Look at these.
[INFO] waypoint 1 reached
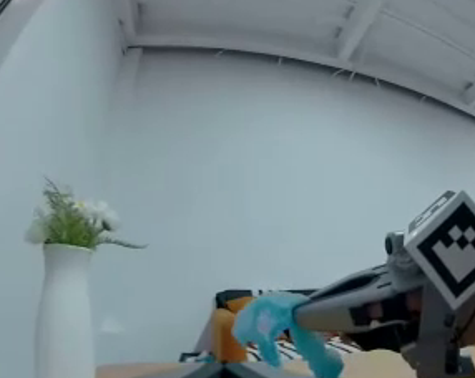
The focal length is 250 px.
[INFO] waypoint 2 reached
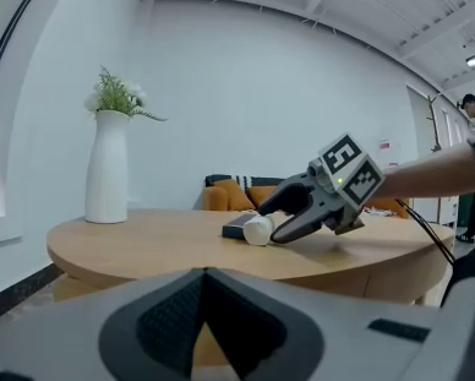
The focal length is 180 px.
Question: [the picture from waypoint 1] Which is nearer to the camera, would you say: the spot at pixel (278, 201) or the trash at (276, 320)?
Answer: trash at (276, 320)

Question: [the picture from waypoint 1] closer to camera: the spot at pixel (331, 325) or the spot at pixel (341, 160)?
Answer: spot at pixel (331, 325)

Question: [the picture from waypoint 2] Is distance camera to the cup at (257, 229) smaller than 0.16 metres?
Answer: no

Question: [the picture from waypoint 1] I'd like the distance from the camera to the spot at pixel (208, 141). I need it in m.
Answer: 1.9

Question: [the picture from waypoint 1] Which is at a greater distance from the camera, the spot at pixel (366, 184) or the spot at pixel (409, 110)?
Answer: spot at pixel (409, 110)

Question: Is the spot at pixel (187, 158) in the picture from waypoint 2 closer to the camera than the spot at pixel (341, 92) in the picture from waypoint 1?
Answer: yes

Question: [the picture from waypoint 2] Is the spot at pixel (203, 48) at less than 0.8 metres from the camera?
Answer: no

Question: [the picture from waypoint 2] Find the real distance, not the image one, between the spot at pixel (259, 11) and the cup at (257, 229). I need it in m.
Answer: 2.7

